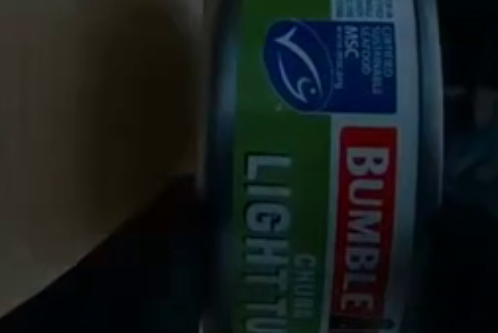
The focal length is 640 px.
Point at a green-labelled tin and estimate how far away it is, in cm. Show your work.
Pixel: (321, 140)
Edge pixels: (205, 136), (421, 143)
Size in the image = sqrt((421 - 205)^2 + (143 - 136)^2) = 216 px
Physical size: about 2.9 cm
Distance from the camera = focal length * physical size / size in the image = 640 * 2.9 / 216 = 8.6 cm
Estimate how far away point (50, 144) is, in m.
0.305
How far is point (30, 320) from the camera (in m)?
0.061
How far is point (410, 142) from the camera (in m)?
0.085
